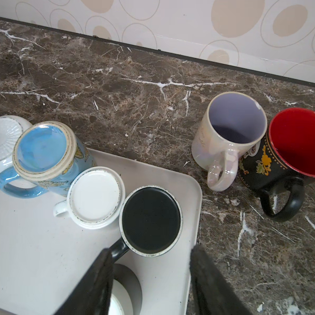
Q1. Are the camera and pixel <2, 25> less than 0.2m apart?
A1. no

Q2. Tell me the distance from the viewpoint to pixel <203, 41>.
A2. Measured from the camera, pixel <203, 41> is 0.452m away.

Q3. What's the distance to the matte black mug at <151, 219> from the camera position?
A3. The matte black mug at <151, 219> is at a depth of 0.218m.

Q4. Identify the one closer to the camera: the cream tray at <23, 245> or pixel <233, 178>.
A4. Between the cream tray at <23, 245> and pixel <233, 178>, the one more in the foreground is pixel <233, 178>.

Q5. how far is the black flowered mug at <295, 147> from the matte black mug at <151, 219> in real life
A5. distance from the matte black mug at <151, 219> to the black flowered mug at <295, 147> is roughly 0.287m

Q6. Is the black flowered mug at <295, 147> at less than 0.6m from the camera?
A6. yes

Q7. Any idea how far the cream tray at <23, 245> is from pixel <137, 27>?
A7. The actual distance between the cream tray at <23, 245> and pixel <137, 27> is close to 0.522m.

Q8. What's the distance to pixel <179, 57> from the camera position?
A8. Judging by eye, pixel <179, 57> is 0.464m from the camera.

